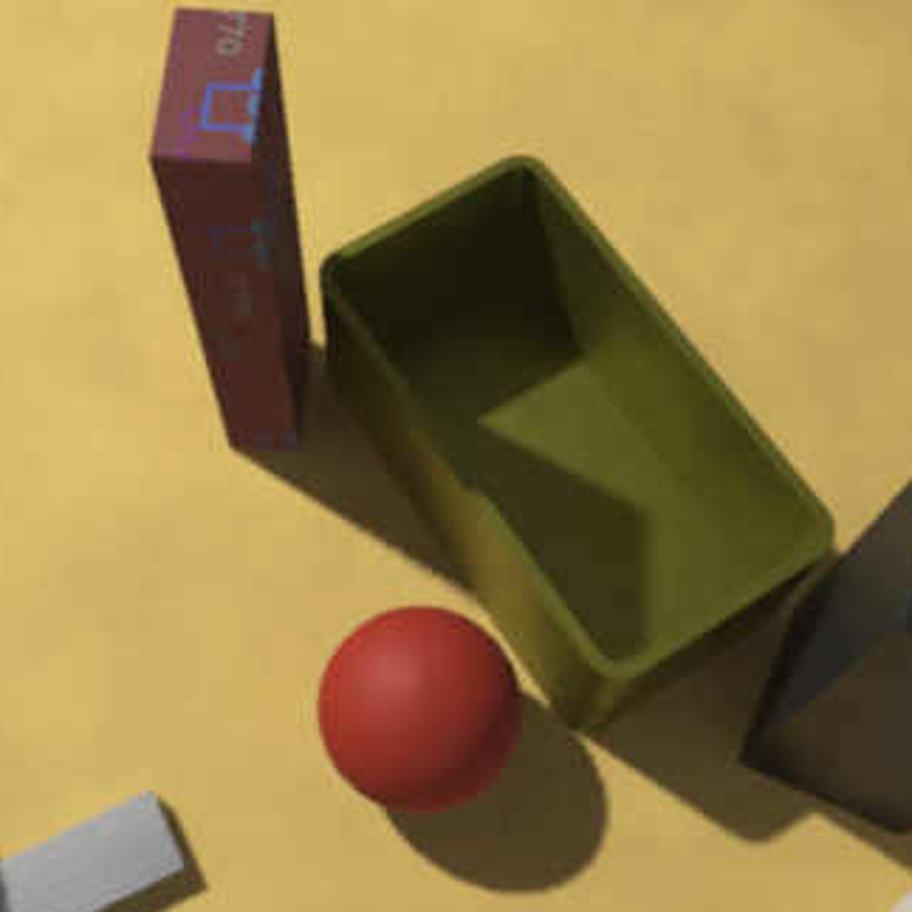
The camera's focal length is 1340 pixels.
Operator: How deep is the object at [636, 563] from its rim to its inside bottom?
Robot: About 7cm
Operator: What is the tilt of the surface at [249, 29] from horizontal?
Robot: About 0°
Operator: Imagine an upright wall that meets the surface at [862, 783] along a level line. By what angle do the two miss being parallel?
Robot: About 0°
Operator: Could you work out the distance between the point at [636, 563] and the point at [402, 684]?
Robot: About 12cm
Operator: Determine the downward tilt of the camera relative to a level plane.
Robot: About 66°
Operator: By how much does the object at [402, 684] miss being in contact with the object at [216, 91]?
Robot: About 8cm
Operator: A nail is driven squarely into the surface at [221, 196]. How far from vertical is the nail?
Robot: About 90°
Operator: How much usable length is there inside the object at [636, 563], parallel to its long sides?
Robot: About 16cm
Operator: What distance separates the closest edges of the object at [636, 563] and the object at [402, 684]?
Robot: About 1cm
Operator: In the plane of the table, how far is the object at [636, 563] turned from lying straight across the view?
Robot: About 56°
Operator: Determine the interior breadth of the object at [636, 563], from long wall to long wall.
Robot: About 8cm
